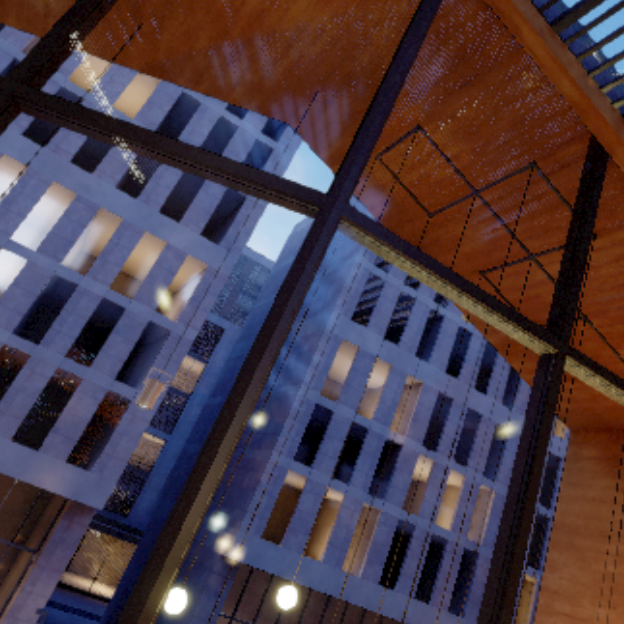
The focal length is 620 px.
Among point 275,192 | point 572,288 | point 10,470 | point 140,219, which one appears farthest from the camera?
point 140,219

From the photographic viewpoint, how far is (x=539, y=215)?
6481 millimetres

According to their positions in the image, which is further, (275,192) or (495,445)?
(495,445)

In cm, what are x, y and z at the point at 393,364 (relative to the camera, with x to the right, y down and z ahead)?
(422, 240, 3144)

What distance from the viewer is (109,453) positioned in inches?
1028

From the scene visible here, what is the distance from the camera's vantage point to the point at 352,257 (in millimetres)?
31955

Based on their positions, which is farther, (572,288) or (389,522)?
(389,522)

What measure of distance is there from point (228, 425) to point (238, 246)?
2615cm

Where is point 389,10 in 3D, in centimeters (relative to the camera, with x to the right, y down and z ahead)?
(76, -299, 569)

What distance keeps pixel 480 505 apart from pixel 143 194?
22.8 meters

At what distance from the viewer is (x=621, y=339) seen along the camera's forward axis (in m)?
7.13

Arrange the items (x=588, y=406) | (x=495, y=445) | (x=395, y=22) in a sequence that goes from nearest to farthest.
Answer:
(x=395, y=22) → (x=588, y=406) → (x=495, y=445)

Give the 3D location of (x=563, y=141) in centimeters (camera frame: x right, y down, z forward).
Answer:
(244, -165, 554)

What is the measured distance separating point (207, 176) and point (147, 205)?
2485cm

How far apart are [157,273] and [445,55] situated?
23199mm

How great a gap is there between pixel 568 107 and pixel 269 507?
25247 mm

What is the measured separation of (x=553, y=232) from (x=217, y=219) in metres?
28.3

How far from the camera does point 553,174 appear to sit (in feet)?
19.4

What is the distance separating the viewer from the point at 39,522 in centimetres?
3134

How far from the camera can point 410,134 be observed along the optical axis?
6.83 meters

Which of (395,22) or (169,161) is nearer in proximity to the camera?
(169,161)

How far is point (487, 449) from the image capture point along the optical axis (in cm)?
3295

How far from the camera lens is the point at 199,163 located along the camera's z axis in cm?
394
